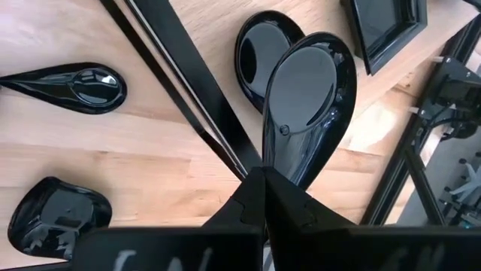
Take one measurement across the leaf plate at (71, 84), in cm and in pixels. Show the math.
Real size ≈ 4.0 cm
Edge pixels: (63, 65), (63, 107)
Size in pixels = 107 − 65 = 42 px
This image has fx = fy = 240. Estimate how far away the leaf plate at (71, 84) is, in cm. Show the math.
Depth = focal length × real size / size in pixels = 240 × 4.0 / 42 = 22.9 cm
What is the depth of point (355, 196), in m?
0.544
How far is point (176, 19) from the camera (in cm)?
9.2
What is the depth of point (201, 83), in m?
0.106
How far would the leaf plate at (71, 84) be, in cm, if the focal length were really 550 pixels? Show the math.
Depth = focal length × real size / size in pixels = 550 × 4.0 / 42 = 52.4 cm
